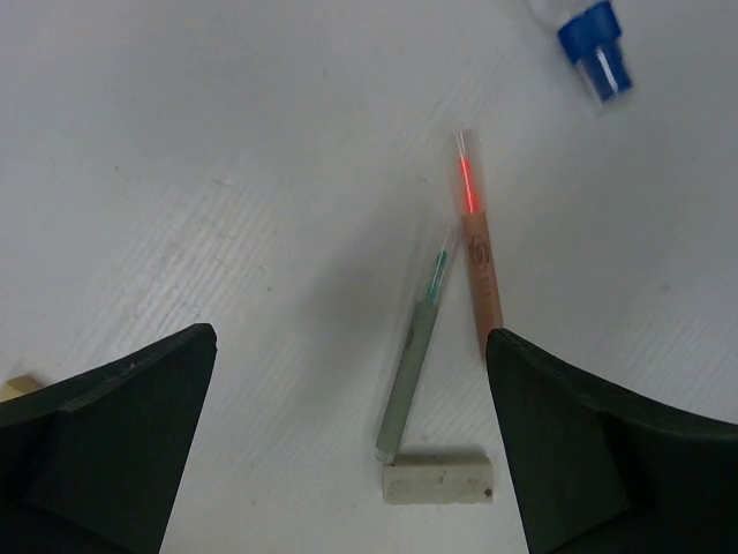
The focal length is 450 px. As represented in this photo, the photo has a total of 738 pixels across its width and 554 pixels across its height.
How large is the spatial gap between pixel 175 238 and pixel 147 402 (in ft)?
0.422

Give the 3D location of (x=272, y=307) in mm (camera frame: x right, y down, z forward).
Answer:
(-45, 11, 221)

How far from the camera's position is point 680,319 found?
0.737 ft

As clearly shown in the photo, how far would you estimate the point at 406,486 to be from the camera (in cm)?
22.2

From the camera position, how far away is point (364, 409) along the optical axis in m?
0.226

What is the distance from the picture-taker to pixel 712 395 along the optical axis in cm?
22.9

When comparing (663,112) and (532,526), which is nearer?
(532,526)

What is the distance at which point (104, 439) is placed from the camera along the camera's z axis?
0.088m

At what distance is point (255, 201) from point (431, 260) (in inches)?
3.52

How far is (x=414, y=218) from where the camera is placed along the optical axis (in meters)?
0.217

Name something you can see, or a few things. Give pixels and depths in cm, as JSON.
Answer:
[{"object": "green pen", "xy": [412, 359], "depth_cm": 21.9}, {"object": "beige eraser block", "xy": [438, 476], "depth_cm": 22.1}, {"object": "orange pen", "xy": [479, 271], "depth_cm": 21.6}]

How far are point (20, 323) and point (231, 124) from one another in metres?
0.143

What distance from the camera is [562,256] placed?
22.0 cm

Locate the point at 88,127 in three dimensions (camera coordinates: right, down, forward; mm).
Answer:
(-131, -74, 211)

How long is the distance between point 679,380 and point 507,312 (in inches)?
3.82

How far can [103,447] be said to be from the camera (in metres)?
0.088

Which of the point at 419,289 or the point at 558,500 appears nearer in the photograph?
the point at 558,500
